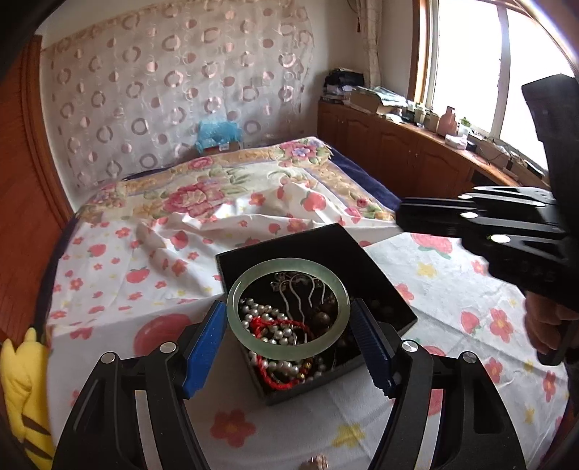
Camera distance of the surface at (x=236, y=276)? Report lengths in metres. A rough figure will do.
0.20 metres
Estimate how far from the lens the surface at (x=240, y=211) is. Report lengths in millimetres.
768 millimetres
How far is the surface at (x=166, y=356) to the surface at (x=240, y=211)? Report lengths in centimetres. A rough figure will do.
73 centimetres
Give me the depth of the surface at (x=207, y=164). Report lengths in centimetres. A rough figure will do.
106 centimetres
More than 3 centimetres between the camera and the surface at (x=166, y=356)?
yes
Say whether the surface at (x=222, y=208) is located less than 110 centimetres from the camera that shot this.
yes
